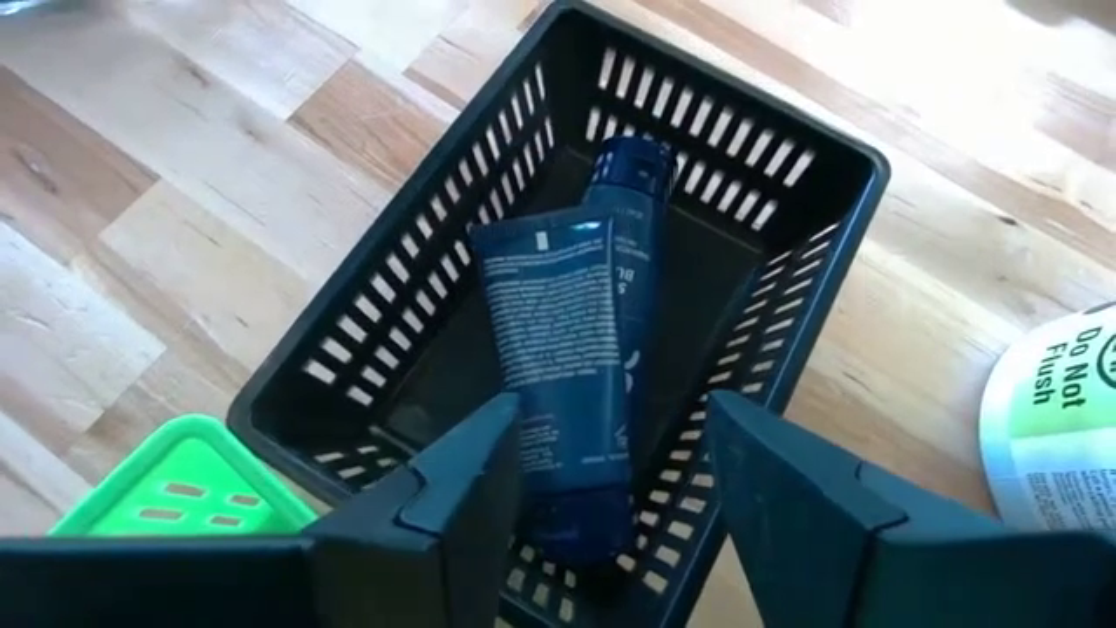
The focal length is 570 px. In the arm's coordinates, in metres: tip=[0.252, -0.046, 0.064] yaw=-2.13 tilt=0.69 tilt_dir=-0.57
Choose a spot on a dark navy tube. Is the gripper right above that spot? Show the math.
Dark navy tube: at (567, 377)
Going straight down, the gripper lands at: (606, 436)
Offset right in the image ≈ -0.011 m
Offset up in the image ≈ 0.016 m
Image right, in the arm's axes = (cos(yaw), sin(yaw)) = (cos(-2.13), sin(-2.13)) = (-0.531, -0.848)
Image up, in the arm's axes = (-sin(yaw), cos(yaw)) = (0.848, -0.531)
Move = offset right × image right + offset up × image up = -0.011 × (-0.531, -0.848) + 0.016 × (0.848, -0.531) = (0.019, 0.001) m
New position = tip + move = (0.252, -0.046) + (0.019, 0.001) = (0.271, -0.045) m
Length of the move = √(0.019² + 0.001²) = 0.019 m
Lined up (within 0.02 m)? 0.019 < 0.02, so yes
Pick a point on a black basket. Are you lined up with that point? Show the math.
Black basket: at (332, 356)
Going straight down, the gripper lands at: (606, 436)
Offset right in the image ≈ -0.073 m
Offset up in the image ≈ 0.019 m
Image right, in the arm's axes = (cos(yaw), sin(yaw)) = (cos(-2.13), sin(-2.13)) = (-0.531, -0.848)
Image up, in the arm's axes = (-sin(yaw), cos(yaw)) = (0.848, -0.531)
Move = offset right × image right + offset up × image up = -0.073 × (-0.531, -0.848) + 0.019 × (0.848, -0.531) = (0.055, 0.052) m
New position = tip + move = (0.252, -0.046) + (0.055, 0.052) = (0.307, 0.006) m
Length of the move = √(0.055² + 0.052²) = 0.076 m
Lined up (within 0.02 m)? 0.076 ≥ 0.02, so no
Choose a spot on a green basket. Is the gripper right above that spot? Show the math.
Green basket: at (175, 480)
Going straight down, the gripper lands at: (606, 436)
Offset right in the image ≈ -0.102 m
Offset up in the image ≈ -0.013 m
Image right, in the arm's axes = (cos(yaw), sin(yaw)) = (cos(-2.13), sin(-2.13)) = (-0.531, -0.848)
Image up, in the arm's axes = (-sin(yaw), cos(yaw)) = (0.848, -0.531)
Move = offset right × image right + offset up × image up = -0.102 × (-0.531, -0.848) + (-0.013) × (0.848, -0.531) = (0.043, 0.093) m
New position = tip + move = (0.252, -0.046) + (0.043, 0.093) = (0.295, 0.047) m
Length of the move = √(0.043² + 0.093²) = 0.102 m
Lined up (within 0.02 m)? 0.102 ≥ 0.02, so no
